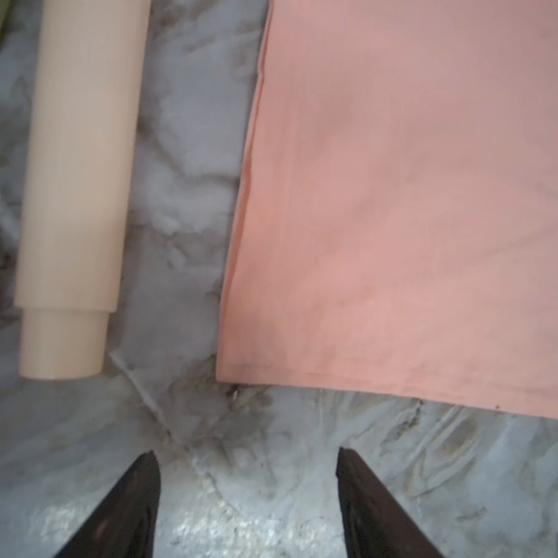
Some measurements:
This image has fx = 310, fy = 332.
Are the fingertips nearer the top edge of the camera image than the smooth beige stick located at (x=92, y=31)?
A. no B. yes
A
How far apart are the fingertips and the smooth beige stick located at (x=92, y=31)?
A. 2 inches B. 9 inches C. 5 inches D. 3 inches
C
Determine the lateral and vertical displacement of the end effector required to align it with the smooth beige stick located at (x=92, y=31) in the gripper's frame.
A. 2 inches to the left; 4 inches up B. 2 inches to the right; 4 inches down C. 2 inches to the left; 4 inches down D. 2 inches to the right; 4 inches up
A
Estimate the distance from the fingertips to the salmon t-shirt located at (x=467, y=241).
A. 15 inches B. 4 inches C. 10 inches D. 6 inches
D
